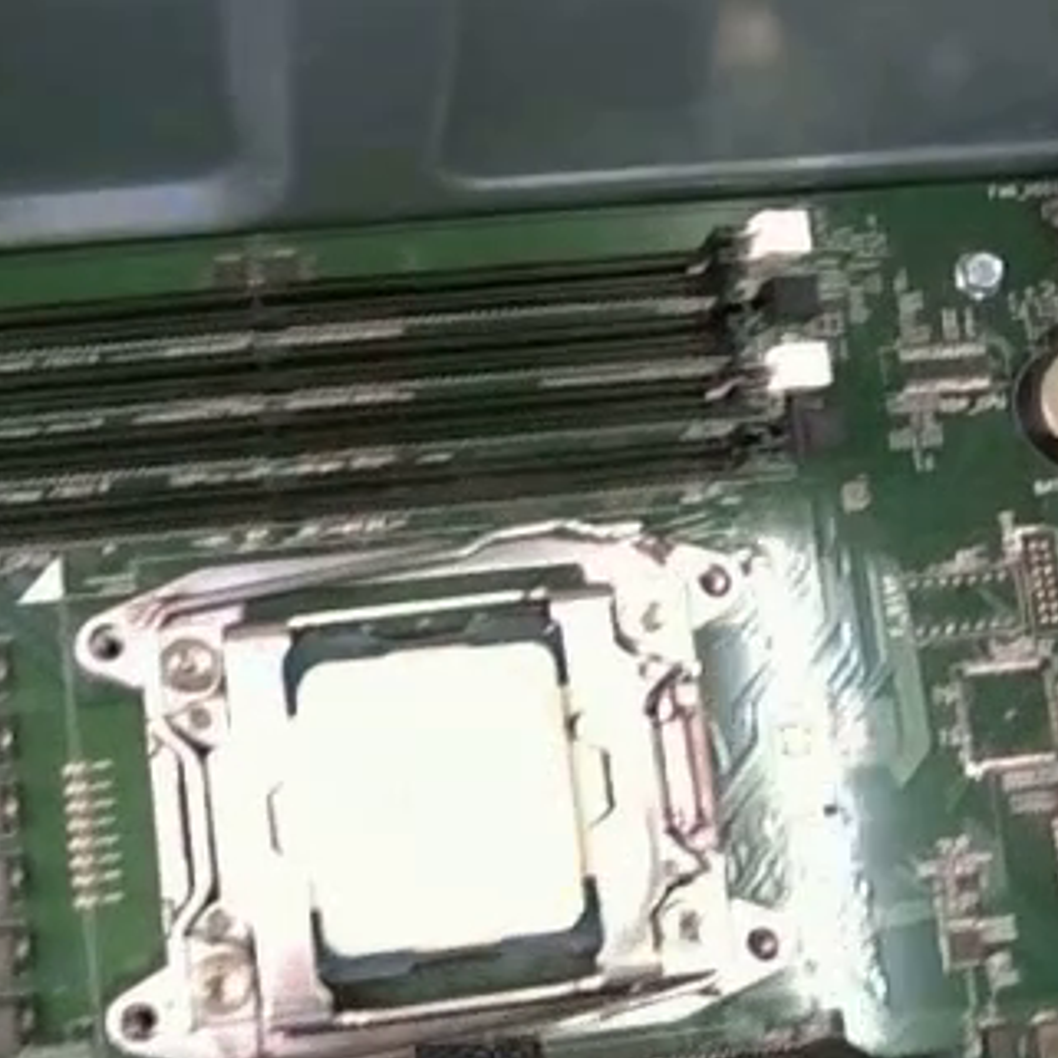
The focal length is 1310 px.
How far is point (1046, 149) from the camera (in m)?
0.21
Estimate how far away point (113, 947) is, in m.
0.19
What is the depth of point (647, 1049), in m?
0.20
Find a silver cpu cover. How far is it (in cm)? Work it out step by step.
Position in the image: (433, 792)
Edge pixels: (158, 822), (706, 765)
Size in the image = √((706 - 158)² + (822 - 765)²) = 551 px
Physical size ≈ 8.2 cm
Distance from the camera = focal length × physical size / size in the image = 1310 × 8.2 / 551 = 19.5 cm
